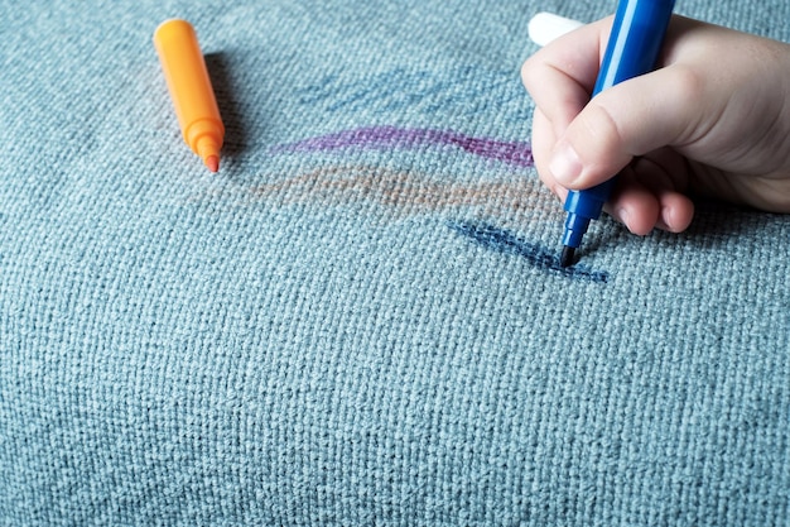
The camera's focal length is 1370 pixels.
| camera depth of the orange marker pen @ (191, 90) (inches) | 17 |
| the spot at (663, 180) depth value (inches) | 16 |
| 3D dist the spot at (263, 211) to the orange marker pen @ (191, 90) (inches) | 2 |
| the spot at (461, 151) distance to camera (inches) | 16 |
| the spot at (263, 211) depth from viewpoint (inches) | 16 |
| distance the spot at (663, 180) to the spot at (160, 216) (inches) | 6 |
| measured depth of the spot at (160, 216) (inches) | 16 |
